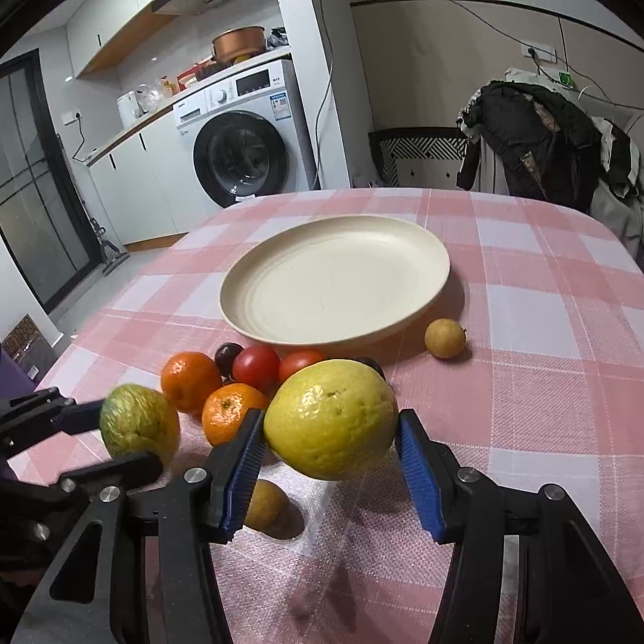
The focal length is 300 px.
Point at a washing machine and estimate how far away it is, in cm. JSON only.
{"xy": [242, 144], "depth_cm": 118.0}
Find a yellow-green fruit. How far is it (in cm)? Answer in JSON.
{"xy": [331, 419], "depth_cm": 9.7}
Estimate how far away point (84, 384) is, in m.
0.242
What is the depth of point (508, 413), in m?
0.150
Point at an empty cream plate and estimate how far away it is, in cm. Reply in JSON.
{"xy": [336, 277], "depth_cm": 27.0}
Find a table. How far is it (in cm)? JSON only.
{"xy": [564, 347], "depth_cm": 17.1}
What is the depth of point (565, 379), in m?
0.154
